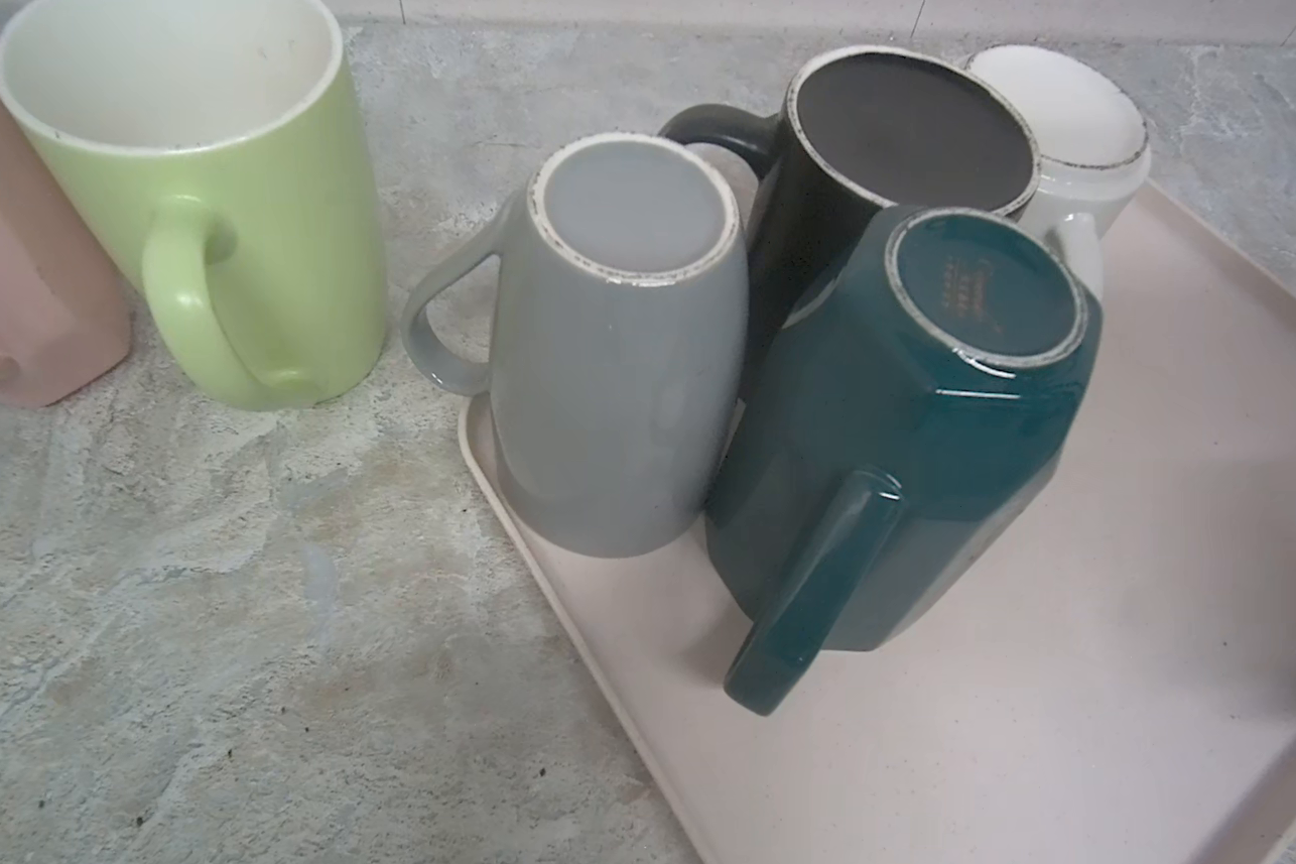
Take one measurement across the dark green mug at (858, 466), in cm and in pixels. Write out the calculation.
Real span ~ 12.7 cm
Edges: (740, 605), (1045, 249)
Span in the image = sqrt((1045 - 740)**2 + (605 - 249)**2) = 469 px
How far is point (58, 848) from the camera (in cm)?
18.2
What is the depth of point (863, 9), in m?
0.44
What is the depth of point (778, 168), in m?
0.21
